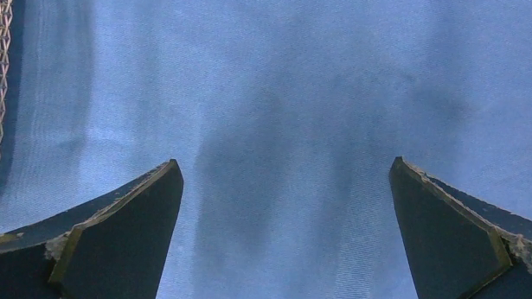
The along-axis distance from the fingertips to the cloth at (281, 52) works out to 5 cm.
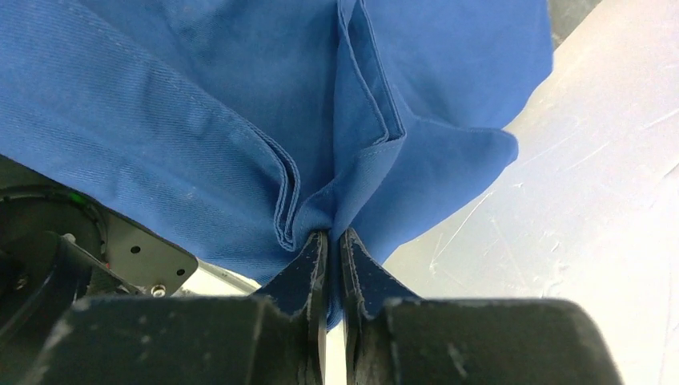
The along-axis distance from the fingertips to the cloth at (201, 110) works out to 3 cm.
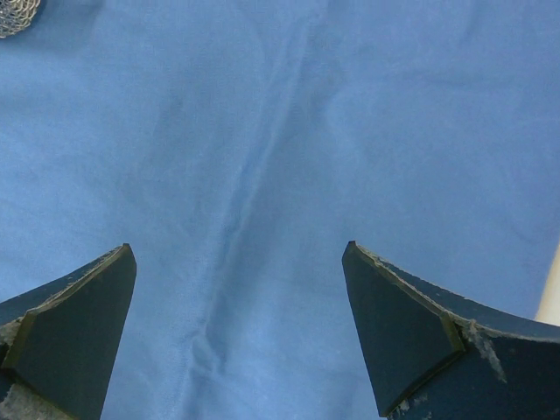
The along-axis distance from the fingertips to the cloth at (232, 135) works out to 12 cm.
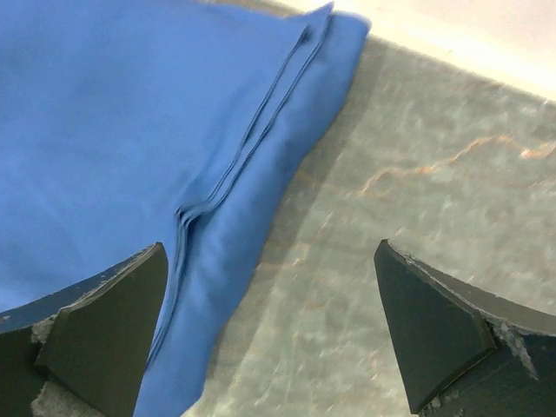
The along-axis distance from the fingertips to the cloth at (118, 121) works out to 20 cm.
